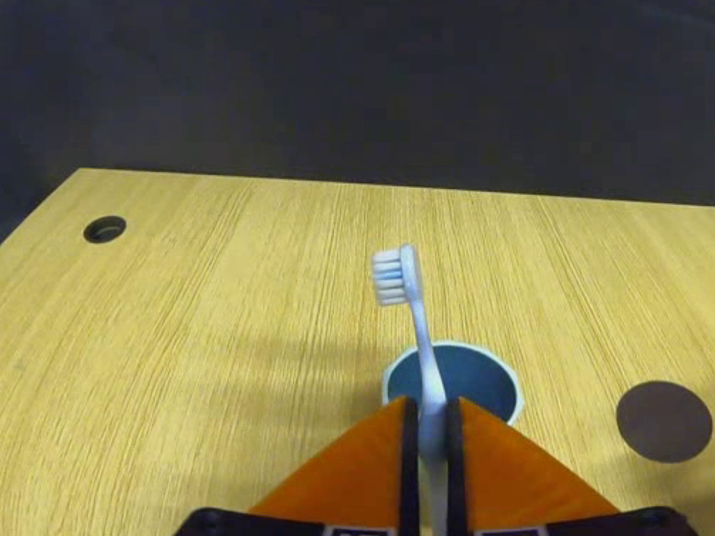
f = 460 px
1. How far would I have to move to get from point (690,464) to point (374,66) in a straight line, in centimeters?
50 centimeters
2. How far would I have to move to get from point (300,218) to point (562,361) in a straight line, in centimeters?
30 centimeters
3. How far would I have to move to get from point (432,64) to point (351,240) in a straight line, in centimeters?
22 centimeters
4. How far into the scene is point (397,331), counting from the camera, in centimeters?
36 centimeters
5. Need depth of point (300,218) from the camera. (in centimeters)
48 centimeters
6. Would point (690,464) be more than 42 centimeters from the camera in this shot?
no
